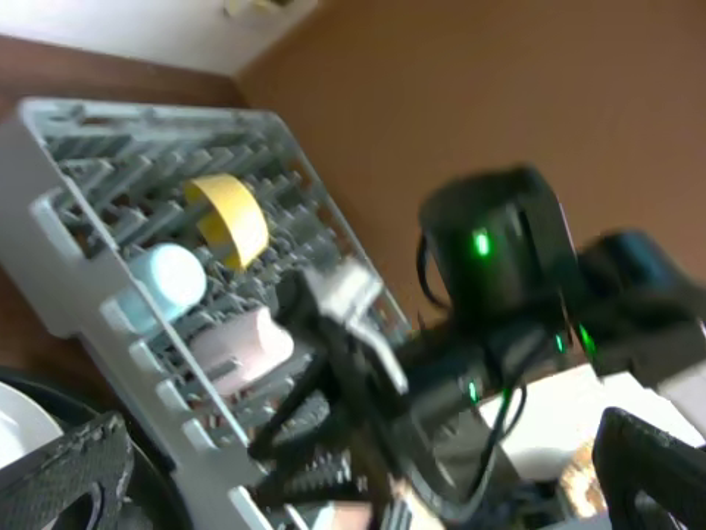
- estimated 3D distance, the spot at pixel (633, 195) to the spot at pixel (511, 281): 0.677 m
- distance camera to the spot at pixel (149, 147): 0.552 m
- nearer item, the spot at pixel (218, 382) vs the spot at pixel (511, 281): The spot at pixel (511, 281)
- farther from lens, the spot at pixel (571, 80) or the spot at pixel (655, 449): The spot at pixel (571, 80)
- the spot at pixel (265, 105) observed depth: 0.967 m
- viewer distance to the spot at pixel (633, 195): 0.791 m
